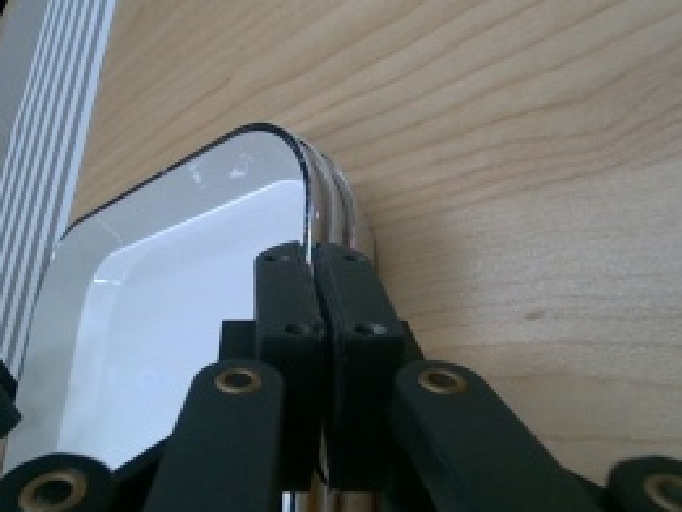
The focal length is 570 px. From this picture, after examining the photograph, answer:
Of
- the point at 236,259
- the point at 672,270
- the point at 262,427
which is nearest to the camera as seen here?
the point at 262,427

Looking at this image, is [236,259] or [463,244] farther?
[236,259]

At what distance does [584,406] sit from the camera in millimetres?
109

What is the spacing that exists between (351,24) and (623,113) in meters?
0.09

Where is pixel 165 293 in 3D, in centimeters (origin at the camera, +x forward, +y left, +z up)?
(19.7, 6.3, -1.4)

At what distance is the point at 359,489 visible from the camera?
8.1 cm

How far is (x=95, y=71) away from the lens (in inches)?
13.12

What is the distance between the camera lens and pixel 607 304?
0.11m

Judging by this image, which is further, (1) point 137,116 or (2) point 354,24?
(1) point 137,116

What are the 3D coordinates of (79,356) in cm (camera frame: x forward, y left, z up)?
(21.6, 10.5, -4.1)

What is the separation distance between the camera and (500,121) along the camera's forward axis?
0.451 feet

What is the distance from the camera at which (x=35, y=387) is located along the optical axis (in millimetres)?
207

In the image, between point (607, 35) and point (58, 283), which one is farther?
point (58, 283)

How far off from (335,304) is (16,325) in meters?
0.28

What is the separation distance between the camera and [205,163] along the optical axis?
16.9cm

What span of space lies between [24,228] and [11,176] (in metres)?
0.08

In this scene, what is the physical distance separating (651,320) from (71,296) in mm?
197

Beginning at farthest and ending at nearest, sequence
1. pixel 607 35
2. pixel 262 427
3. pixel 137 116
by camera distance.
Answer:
pixel 137 116, pixel 607 35, pixel 262 427

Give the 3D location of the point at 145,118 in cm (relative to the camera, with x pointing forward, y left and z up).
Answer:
(26.4, 9.5, 6.7)

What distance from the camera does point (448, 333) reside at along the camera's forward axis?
0.13 m

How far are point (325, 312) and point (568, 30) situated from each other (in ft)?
0.30

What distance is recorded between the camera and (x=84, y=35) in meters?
0.37

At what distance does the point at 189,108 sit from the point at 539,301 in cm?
17.4
